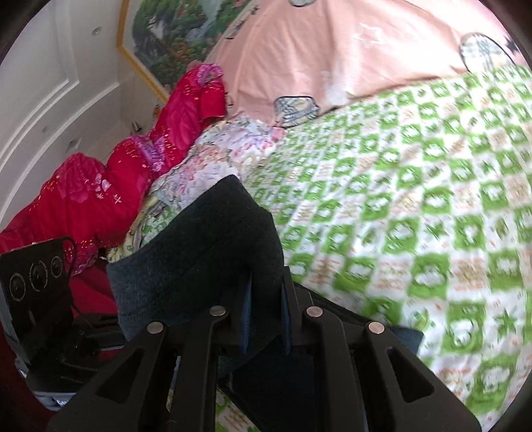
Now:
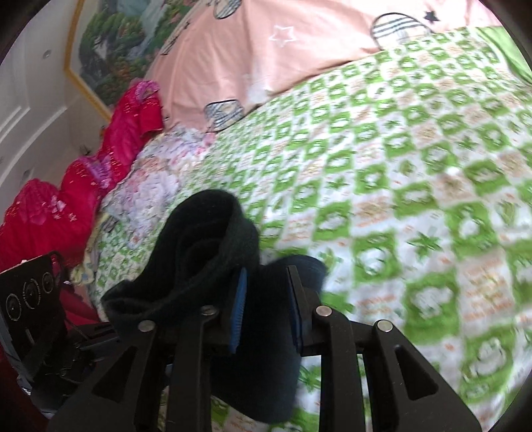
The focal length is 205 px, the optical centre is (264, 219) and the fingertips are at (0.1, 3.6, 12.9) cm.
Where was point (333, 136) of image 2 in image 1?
[428, 166]
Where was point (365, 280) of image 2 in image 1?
[451, 350]
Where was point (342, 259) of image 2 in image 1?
[435, 323]
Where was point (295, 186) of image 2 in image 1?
[388, 219]
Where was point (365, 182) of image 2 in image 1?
[463, 236]
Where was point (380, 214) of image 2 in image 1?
[476, 281]
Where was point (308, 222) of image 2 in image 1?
[404, 269]
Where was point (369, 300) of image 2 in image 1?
[449, 371]
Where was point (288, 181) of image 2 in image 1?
[380, 211]
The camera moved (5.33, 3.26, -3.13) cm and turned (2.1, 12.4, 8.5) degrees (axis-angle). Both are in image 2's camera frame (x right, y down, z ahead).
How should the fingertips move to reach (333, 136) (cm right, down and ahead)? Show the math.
Same point in image 1: (428, 166)
Lens distortion: too large to triangulate
Depth ≈ 27.1 cm
Right of the camera ≈ 10.2 cm
Down from the camera ≈ -12.2 cm
Offset = (right, down, depth) − fingertips = (10.2, -12.2, 27.1) − (0.1, 3.6, 12.9) = (10.1, -15.8, 14.2) cm
Would closing now pinch that exact spot? no
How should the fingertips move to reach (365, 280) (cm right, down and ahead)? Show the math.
Same point in image 1: (451, 350)
Lens distortion: too large to triangulate
Depth ≈ 12.9 cm
Right of the camera ≈ 7.2 cm
Down from the camera ≈ 4.4 cm
Offset = (right, down, depth) − fingertips = (7.2, 4.4, 12.9) − (0.1, 3.6, 12.9) = (7.1, 0.8, 0.0) cm
Would closing now pinch that exact spot? no
